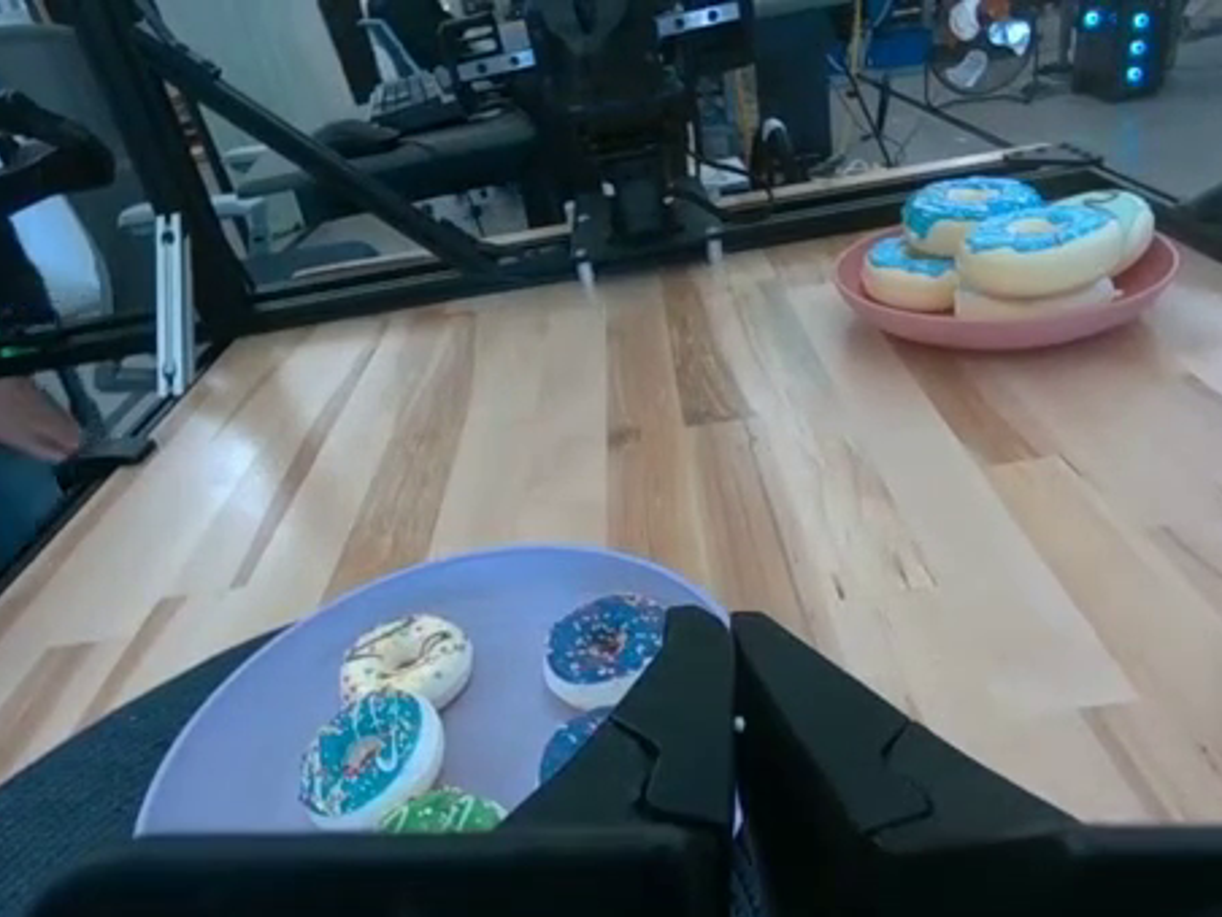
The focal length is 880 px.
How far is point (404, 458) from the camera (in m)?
0.50
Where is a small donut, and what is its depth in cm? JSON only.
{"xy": [606, 637], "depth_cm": 30.8}
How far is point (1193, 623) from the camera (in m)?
0.30
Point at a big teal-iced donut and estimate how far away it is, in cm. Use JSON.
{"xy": [1039, 252], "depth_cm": 44.6}
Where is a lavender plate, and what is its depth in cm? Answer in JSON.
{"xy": [223, 788], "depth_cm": 28.2}
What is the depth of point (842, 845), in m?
0.06
